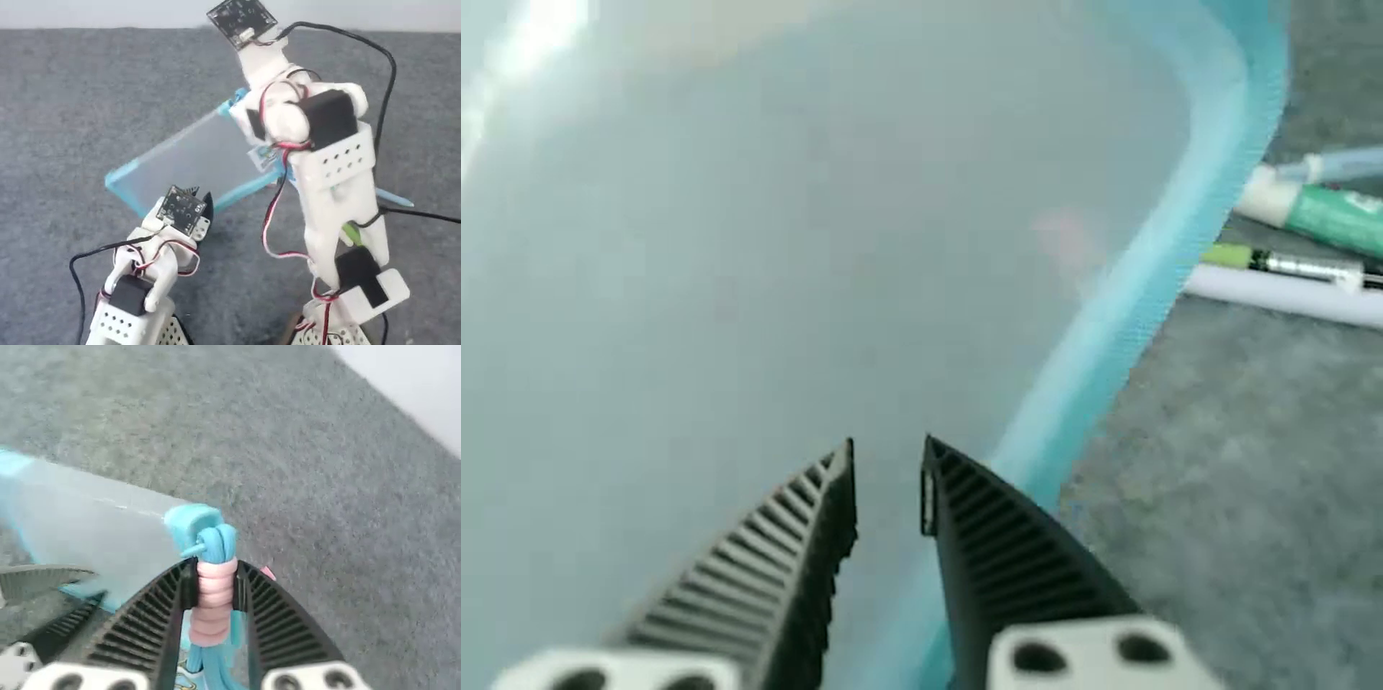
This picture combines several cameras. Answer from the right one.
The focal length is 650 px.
> Is the separation between the white pen @ x=1283, y=283 and the camera under 300 mm?
Yes.
> From the camera, how far is pixel x=1268, y=213, in mm? No need to be exact.
~245 mm.
> Pick the nearer of the green-and-white tube @ x=1319, y=213 and pixel x=1225, y=622.
Pixel x=1225, y=622.
